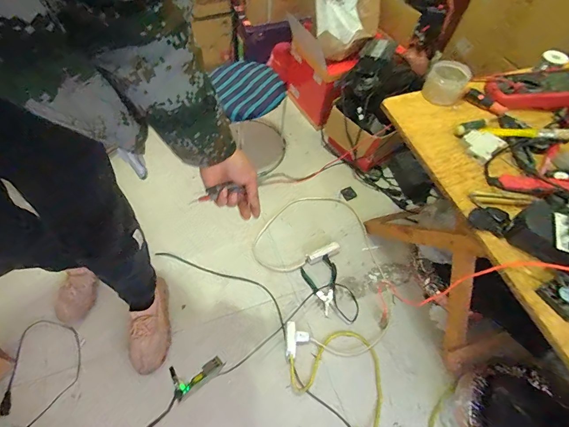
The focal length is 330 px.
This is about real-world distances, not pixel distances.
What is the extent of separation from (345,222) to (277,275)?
0.332 meters

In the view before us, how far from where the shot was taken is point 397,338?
3.461ft

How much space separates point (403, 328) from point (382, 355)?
10.6 cm

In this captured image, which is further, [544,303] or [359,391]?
[359,391]

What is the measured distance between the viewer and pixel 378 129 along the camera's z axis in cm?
124.6

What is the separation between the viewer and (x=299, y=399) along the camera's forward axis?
943 mm

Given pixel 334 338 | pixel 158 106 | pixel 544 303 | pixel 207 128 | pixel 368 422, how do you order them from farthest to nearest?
pixel 334 338
pixel 368 422
pixel 544 303
pixel 207 128
pixel 158 106

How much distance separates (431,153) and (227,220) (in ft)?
2.463

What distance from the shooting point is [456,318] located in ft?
3.482

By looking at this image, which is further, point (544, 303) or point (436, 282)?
point (436, 282)

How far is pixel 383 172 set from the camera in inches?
54.06

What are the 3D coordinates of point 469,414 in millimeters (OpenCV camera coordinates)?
(479, 527, 924)

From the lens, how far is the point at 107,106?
1.110 feet

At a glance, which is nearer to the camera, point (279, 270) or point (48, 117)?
point (48, 117)

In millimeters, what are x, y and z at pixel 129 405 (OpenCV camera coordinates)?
(-453, 558, 917)

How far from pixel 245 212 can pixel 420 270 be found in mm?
778

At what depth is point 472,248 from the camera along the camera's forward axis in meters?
0.816

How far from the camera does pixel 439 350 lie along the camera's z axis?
101.4cm

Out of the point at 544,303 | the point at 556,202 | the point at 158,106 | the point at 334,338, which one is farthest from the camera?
the point at 334,338

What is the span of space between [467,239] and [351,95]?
2.315 ft

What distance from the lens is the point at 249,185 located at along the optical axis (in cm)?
56.1

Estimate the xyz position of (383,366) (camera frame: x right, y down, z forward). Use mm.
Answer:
(290, 455, 1024)

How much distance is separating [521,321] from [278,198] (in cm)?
83.3
